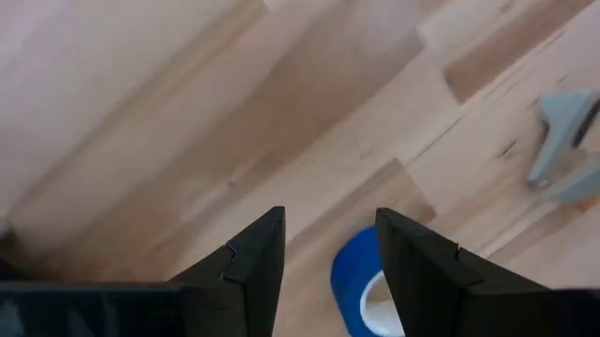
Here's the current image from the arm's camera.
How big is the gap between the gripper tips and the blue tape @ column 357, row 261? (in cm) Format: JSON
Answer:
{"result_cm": 5.7}
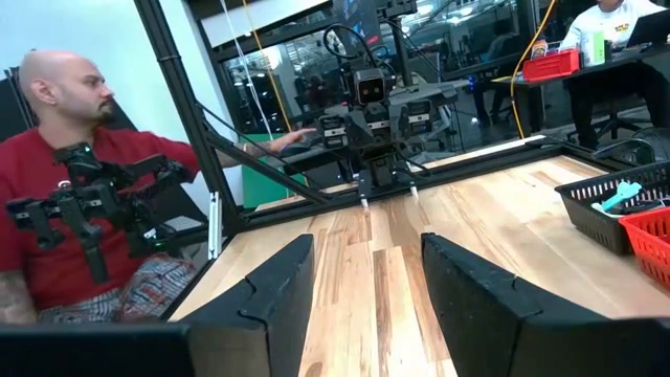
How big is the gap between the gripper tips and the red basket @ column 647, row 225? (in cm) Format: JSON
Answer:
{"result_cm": 36.7}
